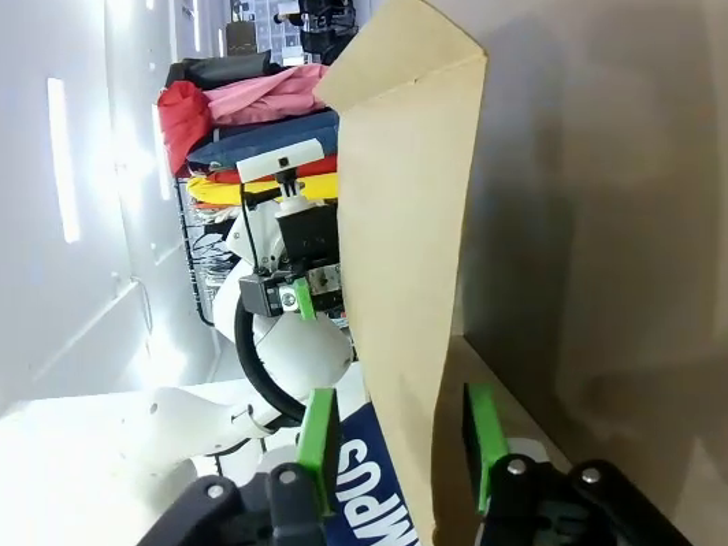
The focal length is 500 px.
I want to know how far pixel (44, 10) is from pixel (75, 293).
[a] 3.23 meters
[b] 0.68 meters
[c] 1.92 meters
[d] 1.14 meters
c
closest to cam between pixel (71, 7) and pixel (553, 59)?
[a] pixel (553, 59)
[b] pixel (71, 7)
a
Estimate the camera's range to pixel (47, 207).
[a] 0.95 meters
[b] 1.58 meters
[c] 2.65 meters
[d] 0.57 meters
c
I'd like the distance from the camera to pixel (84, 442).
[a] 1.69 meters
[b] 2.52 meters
a
